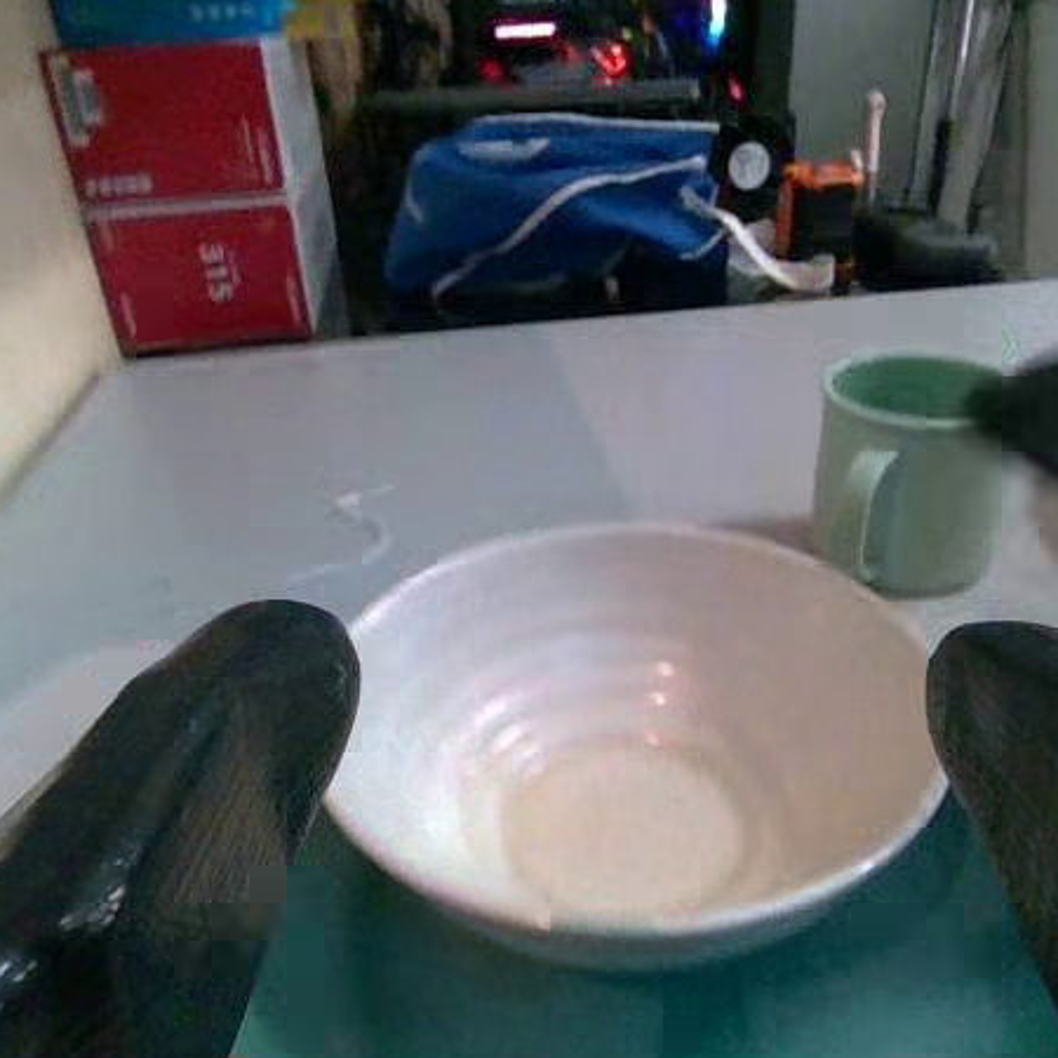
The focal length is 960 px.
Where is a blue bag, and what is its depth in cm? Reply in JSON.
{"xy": [520, 198], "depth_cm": 77.6}
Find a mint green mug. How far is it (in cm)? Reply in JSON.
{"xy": [908, 480], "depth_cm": 35.7}
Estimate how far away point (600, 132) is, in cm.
82.0
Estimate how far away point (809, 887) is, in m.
0.183
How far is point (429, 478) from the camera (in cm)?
50.2
